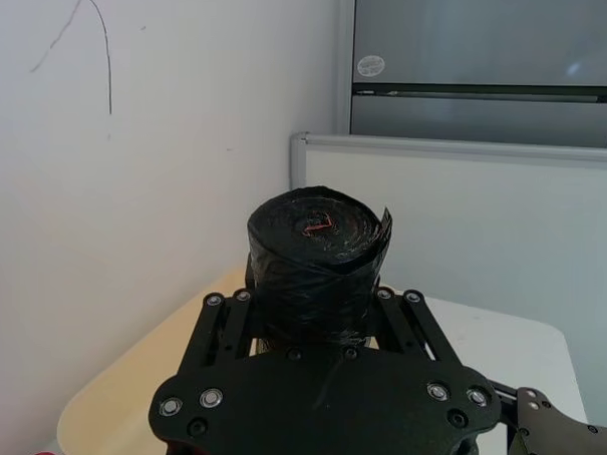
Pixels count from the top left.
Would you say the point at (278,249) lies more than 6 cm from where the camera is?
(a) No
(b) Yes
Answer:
(b) Yes
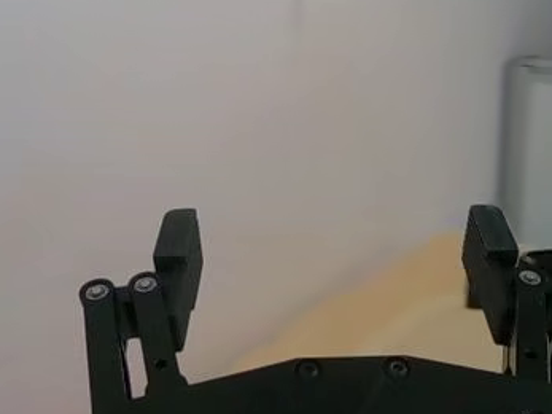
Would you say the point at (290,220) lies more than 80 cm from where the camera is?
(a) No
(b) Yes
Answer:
(a) No
